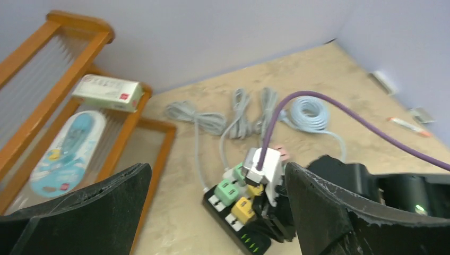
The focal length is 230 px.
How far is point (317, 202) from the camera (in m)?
0.10
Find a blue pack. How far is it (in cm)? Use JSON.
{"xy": [69, 149], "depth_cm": 38.9}
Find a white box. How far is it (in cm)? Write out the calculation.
Location: (109, 93)
Edge pixels: (105, 108), (110, 77)
Size in the image = √((110 − 105)² + (108 − 77)²) = 31 px
Real size ≈ 6.2 cm
Depth = focal length × real size ÷ size in the image = 230 × 6.2 ÷ 31 = 46.0 cm
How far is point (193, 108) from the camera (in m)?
0.66
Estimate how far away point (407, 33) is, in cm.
69.6
